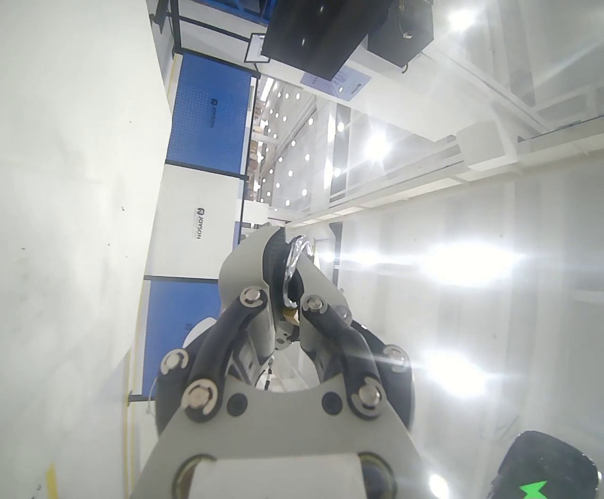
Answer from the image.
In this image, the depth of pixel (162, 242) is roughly 2.84 metres.
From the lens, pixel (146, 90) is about 0.37 metres away.
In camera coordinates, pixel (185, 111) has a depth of 2.85 metres.
